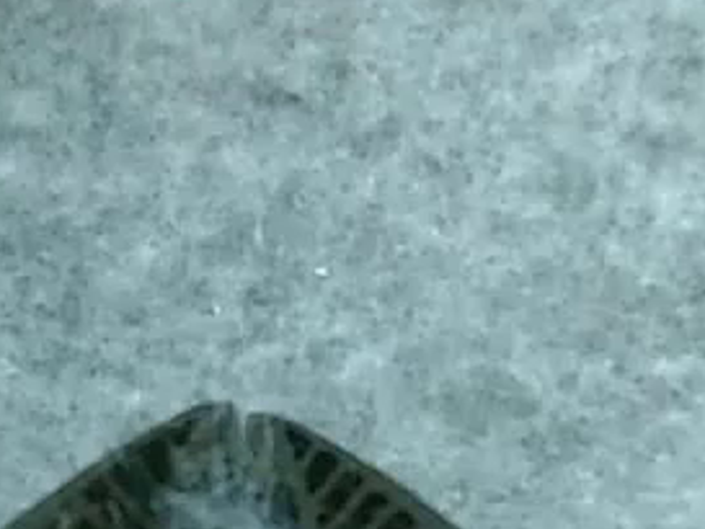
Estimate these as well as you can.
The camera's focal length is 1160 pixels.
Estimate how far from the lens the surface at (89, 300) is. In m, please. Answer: 0.143 metres
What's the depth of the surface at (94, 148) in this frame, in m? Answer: 0.145 metres
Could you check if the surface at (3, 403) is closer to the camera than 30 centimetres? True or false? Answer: True
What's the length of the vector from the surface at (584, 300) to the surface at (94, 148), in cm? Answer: 6.3 centimetres
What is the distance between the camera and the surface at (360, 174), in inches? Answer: 5.6 inches
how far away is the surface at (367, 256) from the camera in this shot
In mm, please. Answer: 140 millimetres
